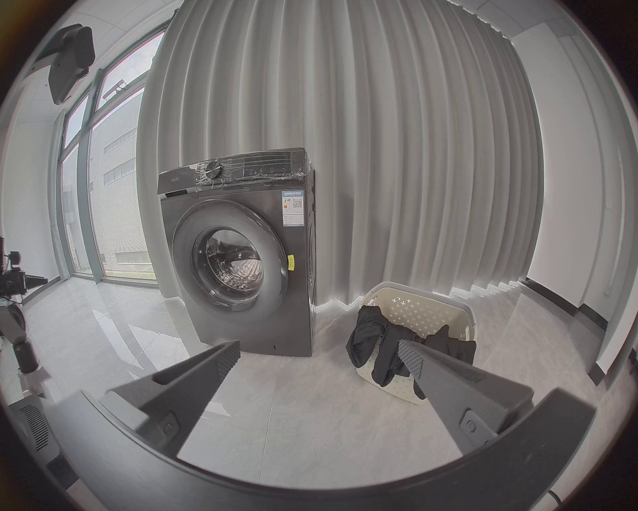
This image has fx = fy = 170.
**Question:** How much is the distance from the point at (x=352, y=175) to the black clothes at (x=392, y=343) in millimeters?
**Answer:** 801

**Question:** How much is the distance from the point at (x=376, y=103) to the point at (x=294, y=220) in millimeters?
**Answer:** 901

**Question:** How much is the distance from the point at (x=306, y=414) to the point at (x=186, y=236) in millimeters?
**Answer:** 766

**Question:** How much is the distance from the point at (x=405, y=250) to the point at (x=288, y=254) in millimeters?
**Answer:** 811

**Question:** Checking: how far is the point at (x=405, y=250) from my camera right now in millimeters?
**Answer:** 1037

